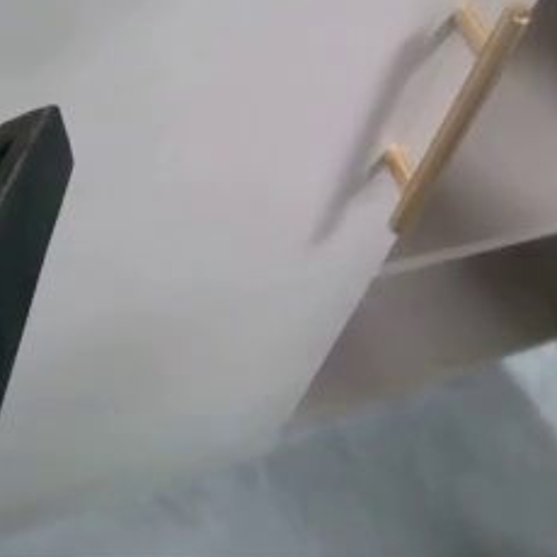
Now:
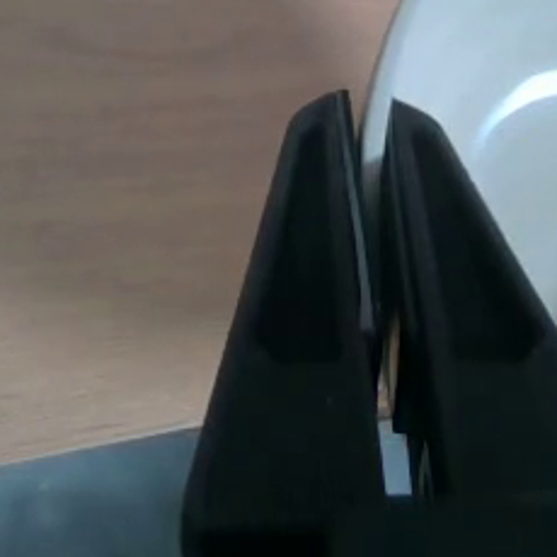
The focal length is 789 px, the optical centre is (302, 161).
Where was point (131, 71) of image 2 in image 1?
out of view
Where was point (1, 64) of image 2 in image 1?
out of view
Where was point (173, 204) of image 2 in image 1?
out of view
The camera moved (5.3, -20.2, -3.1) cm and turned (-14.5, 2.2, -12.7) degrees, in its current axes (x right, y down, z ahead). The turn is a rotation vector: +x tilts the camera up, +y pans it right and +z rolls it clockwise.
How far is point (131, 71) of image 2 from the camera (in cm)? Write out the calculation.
In image 1: out of view, so can't triangulate
Depth by eye ≈ 19.9 cm
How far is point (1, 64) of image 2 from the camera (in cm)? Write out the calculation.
In image 1: out of view, so can't triangulate
Depth by eye ≈ 18.6 cm
